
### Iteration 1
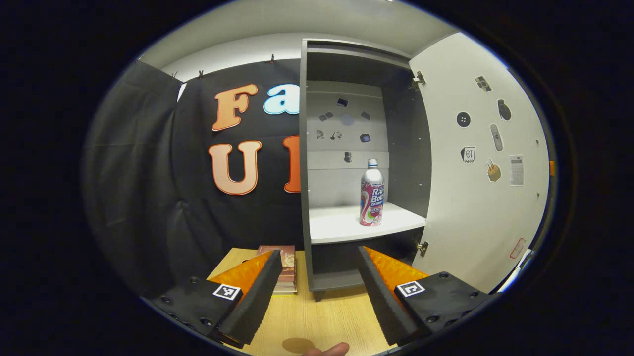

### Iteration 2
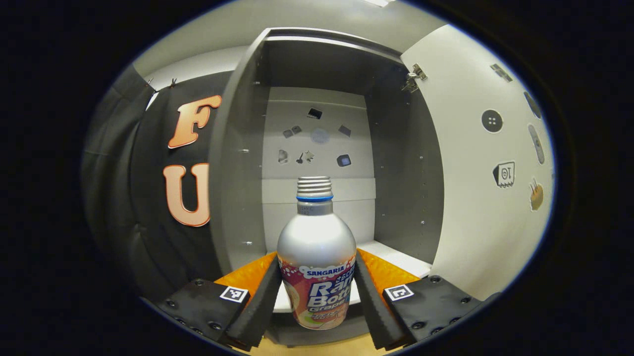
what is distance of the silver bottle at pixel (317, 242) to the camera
Its depth is about 0.096 m.
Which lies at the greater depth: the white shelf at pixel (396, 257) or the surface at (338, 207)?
The farther one is the surface at (338, 207).
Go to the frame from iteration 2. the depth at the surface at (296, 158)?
It's 0.465 m away.
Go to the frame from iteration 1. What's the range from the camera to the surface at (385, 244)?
Its depth is about 0.562 m.
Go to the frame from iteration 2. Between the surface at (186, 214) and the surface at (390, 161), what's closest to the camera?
The surface at (390, 161), I think.
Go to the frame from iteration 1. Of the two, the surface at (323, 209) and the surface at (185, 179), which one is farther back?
The surface at (185, 179).
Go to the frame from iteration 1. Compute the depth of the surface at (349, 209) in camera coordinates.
The surface at (349, 209) sits about 0.552 m away.
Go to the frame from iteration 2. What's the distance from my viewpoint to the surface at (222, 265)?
0.128 m, roughly.
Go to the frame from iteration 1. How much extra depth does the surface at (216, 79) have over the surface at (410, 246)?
0.270 m farther.
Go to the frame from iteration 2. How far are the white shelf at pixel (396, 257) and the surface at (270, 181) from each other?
The distance is about 0.413 m.
